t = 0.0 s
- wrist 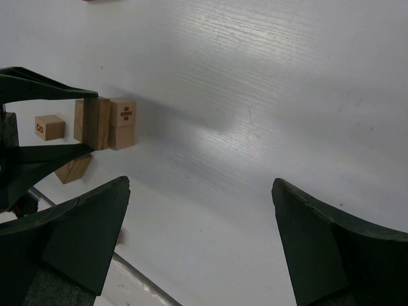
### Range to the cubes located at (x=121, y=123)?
~30.1 cm

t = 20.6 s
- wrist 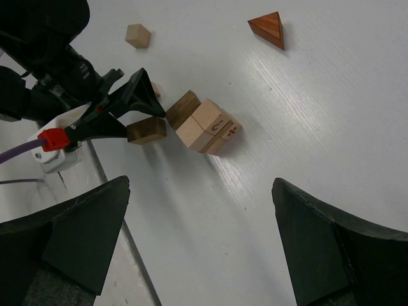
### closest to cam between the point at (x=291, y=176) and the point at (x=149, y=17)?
the point at (x=291, y=176)

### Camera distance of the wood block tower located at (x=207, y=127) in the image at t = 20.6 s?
~29.9 cm

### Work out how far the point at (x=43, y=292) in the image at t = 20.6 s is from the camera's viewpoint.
~7.6 cm

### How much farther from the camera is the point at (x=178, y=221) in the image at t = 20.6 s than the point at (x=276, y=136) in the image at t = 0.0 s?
14.9 cm

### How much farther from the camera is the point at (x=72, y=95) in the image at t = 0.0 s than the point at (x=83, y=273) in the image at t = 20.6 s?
15.2 cm

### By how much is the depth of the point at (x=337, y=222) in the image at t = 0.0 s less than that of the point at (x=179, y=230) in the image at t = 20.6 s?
30.1 cm

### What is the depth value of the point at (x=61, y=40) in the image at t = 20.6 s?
~23.6 cm

